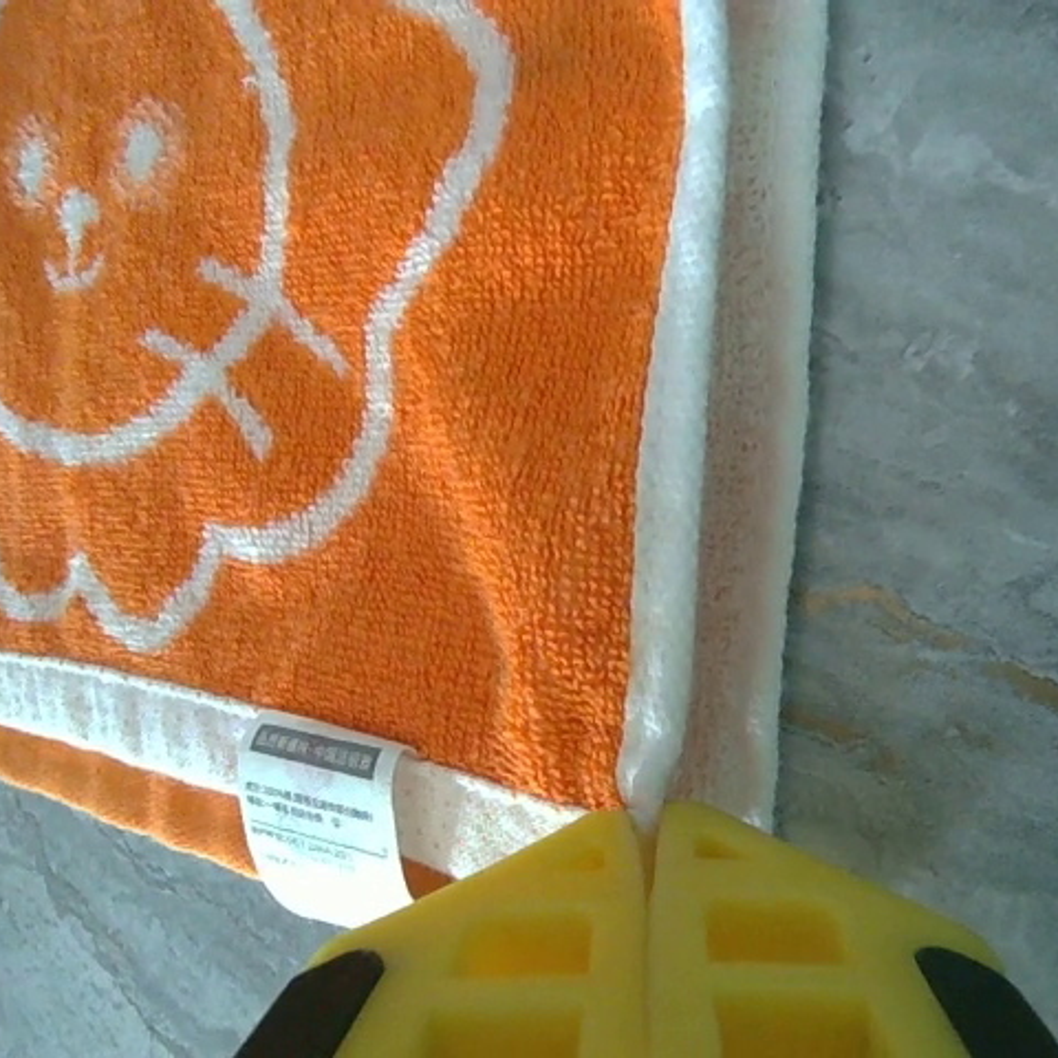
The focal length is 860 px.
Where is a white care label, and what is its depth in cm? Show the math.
Pixel: (327, 814)
Edges: (315, 726), (331, 924)
Apparent size = sqrt((331 - 315)^2 + (924 - 726)^2) = 199 px
Physical size ≈ 3.0 cm
Depth = focal length * physical size / apparent size = 860 * 3.0 / 199 = 13.0 cm
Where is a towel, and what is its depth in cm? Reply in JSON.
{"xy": [371, 441], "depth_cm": 12.3}
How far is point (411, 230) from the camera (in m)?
0.118
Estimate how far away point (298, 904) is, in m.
0.128
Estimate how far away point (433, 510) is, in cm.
11.7
